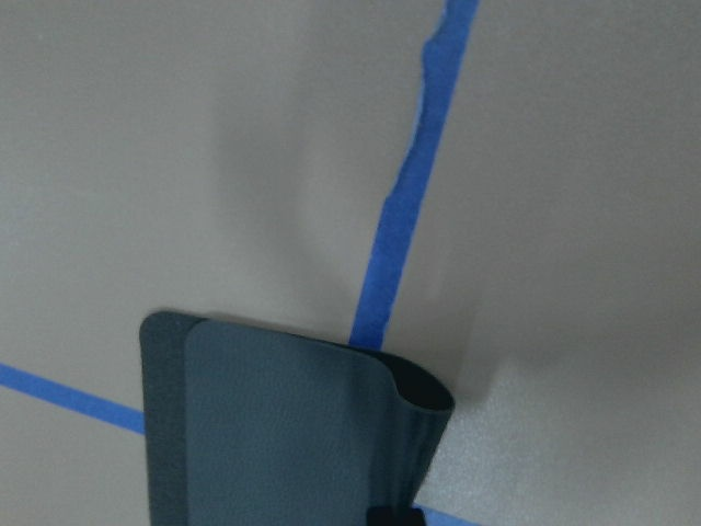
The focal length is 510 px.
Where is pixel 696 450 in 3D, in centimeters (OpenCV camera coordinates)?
(9.9, 5.5, 14.4)

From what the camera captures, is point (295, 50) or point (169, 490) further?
point (169, 490)

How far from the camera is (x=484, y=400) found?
153 millimetres

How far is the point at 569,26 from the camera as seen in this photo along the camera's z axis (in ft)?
0.38

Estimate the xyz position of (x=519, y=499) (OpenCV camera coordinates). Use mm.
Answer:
(54, 76, 161)

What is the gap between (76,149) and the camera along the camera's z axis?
0.15 metres

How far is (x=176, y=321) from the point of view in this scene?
0.17m

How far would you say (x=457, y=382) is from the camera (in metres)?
0.15

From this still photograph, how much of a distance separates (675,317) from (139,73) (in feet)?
0.53

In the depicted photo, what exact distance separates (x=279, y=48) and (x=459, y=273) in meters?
0.08

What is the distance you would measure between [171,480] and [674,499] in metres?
0.17

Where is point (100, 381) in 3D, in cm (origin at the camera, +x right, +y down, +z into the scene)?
(-9.1, 4.4, 18.3)

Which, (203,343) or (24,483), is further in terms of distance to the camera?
(24,483)

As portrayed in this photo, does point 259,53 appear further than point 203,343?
No

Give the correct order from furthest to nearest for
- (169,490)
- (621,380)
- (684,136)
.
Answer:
1. (169,490)
2. (621,380)
3. (684,136)

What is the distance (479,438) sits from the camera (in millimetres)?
157

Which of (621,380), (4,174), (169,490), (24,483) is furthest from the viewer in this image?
(24,483)

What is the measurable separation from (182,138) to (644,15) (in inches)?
4.76

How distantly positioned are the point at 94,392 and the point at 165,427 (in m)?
0.03

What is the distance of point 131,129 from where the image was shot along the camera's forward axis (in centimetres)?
14.8

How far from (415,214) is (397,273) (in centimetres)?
1.8

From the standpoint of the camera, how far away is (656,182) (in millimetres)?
124

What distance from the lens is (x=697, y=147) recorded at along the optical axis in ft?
0.39
